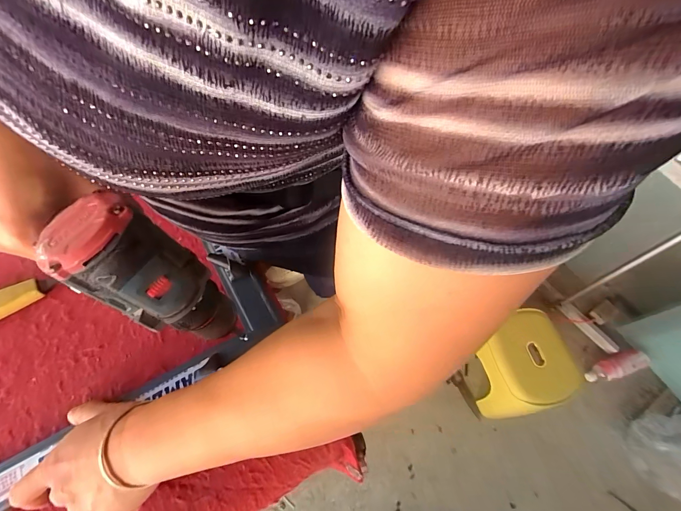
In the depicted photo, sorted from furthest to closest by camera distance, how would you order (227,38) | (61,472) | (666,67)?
(61,472) → (227,38) → (666,67)

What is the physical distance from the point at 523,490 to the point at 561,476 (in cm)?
12.5

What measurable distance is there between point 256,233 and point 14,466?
30.5cm

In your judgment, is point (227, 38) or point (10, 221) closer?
point (227, 38)

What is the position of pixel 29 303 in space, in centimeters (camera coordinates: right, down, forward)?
(-34.9, 5.3, 37.4)

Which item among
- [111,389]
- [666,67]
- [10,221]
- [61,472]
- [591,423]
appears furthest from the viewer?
[591,423]

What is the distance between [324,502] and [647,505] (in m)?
0.970

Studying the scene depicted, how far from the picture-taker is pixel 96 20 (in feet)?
0.334

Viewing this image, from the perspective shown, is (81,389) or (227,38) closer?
(227,38)

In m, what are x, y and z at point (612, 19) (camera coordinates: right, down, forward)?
(0.054, -0.046, 0.066)

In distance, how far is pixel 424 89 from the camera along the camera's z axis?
0.092 metres

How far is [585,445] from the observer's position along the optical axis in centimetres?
105.6

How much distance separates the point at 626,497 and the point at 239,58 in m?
1.521

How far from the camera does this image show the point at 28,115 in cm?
13.2

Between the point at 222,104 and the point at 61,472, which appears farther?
the point at 61,472

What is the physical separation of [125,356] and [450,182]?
0.388 metres

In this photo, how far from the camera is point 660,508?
0.983 m

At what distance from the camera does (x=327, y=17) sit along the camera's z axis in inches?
3.41

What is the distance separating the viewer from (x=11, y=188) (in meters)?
0.198

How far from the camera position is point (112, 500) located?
0.258 m

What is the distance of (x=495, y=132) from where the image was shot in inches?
3.46

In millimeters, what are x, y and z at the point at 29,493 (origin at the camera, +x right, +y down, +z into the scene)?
(-252, 193, 270)

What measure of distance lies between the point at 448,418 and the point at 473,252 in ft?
3.756
